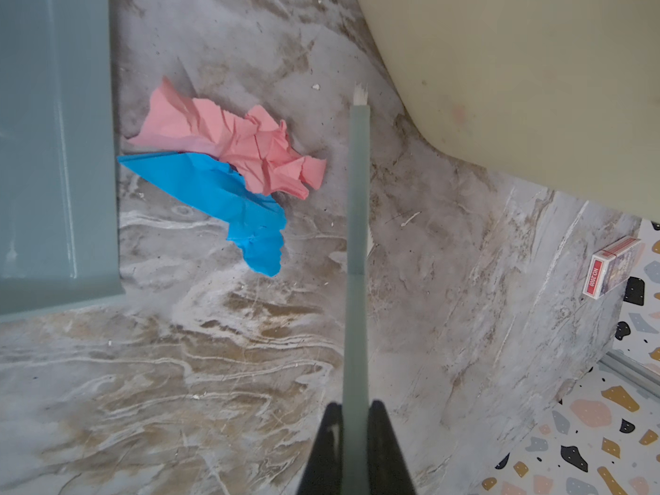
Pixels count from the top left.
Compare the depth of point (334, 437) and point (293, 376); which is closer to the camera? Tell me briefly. Looking at point (334, 437) and point (293, 376), what sits nearer the lens is point (334, 437).
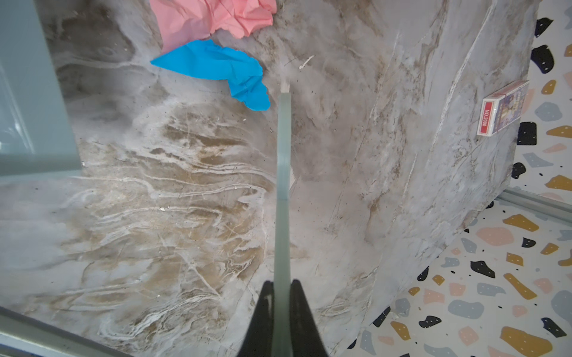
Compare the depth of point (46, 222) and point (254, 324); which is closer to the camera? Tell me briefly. Looking at point (46, 222) and point (254, 324), what sits nearer the lens is point (254, 324).
